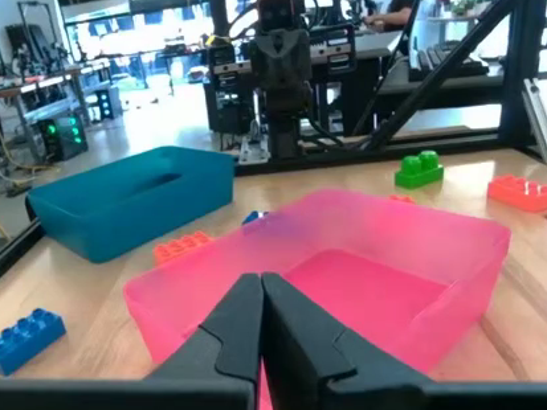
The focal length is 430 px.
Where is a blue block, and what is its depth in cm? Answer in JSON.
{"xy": [23, 340], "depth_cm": 36.3}
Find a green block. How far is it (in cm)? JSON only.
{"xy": [420, 172], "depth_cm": 58.7}
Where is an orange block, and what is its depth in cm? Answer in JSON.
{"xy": [531, 196], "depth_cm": 47.5}
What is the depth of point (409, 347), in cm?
25.7
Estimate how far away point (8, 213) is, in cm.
336.1
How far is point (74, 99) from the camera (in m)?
4.83
